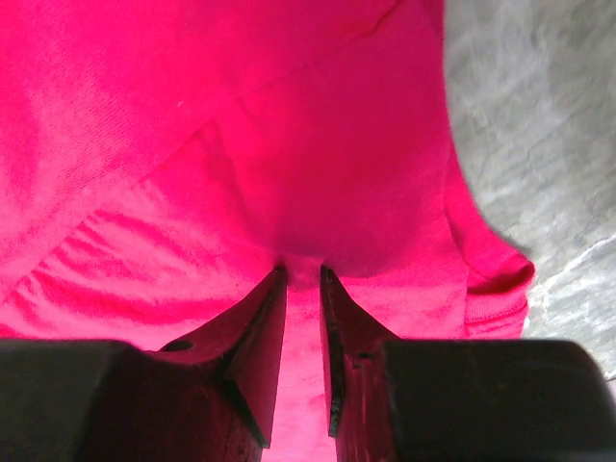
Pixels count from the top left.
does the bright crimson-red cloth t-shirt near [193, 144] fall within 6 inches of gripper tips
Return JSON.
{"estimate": true}

